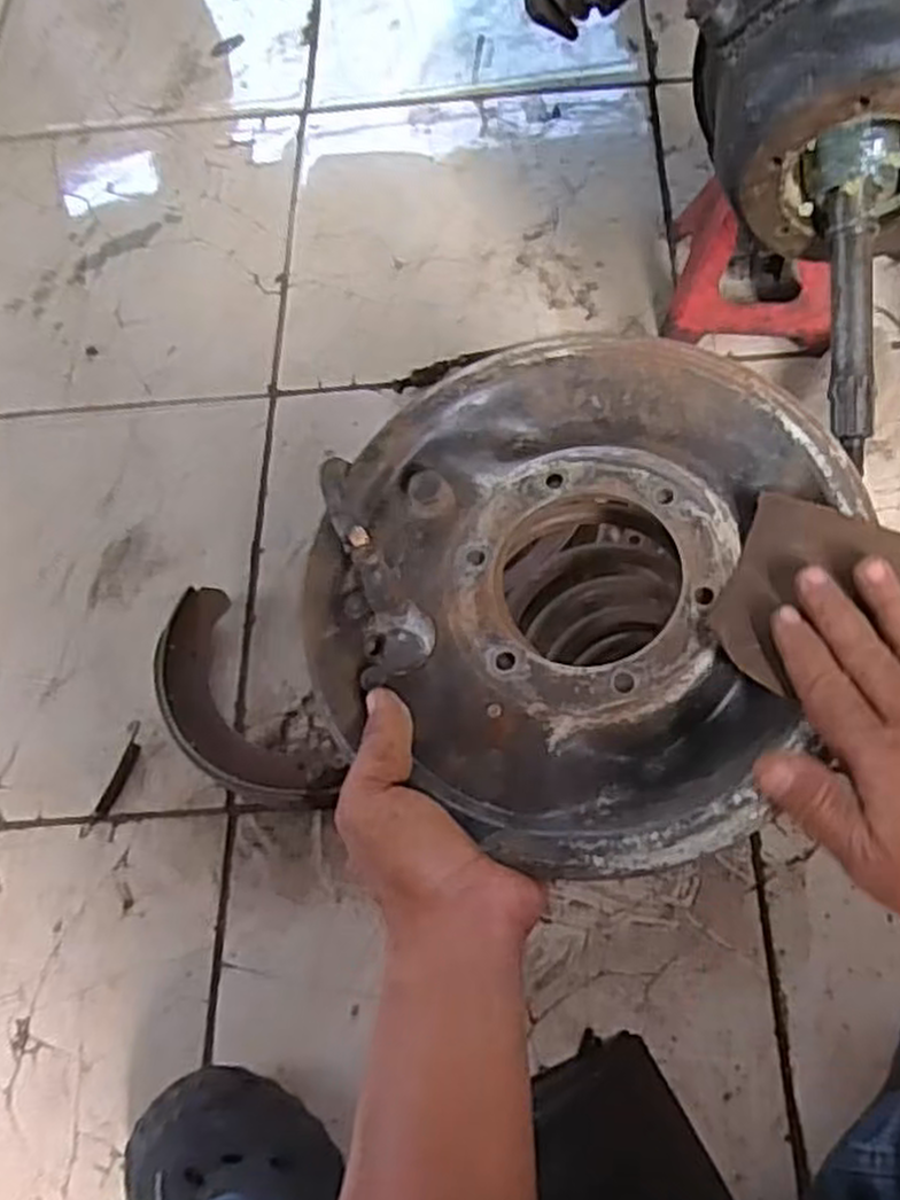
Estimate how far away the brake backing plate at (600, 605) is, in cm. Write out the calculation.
Edge pixels: (326, 512), (874, 512)
Physical size ≈ 26.5 cm
Apparent size = 874 - 326 = 548 px
Focal length ≈ 890 px
Distance = focal length * physical size / apparent size = 890 * 26.5 / 548 = 43.0 cm
